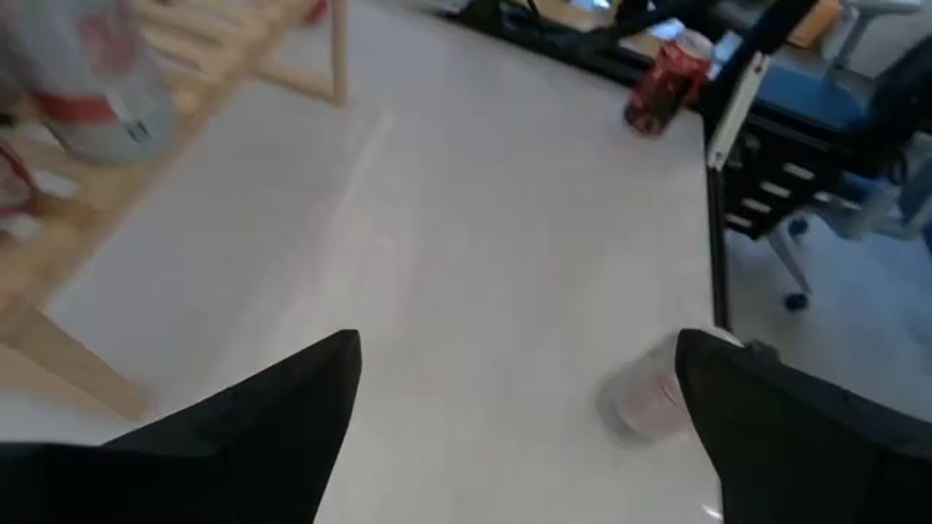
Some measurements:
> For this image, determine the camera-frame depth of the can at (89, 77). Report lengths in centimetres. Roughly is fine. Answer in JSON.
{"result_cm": 20}
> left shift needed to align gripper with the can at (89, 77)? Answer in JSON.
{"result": true}
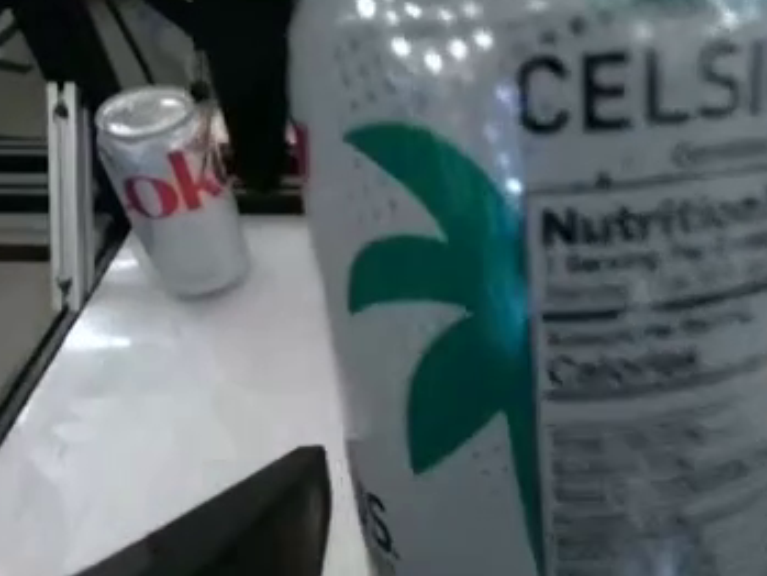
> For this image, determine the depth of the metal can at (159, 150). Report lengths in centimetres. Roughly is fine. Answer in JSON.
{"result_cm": 41}
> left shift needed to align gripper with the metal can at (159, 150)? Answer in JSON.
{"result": true}
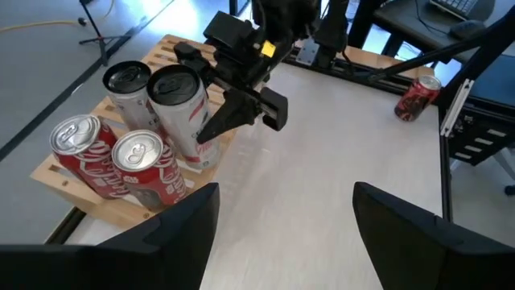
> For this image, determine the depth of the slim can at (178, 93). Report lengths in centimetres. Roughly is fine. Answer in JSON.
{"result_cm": 29}
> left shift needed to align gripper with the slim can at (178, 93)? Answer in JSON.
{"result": true}
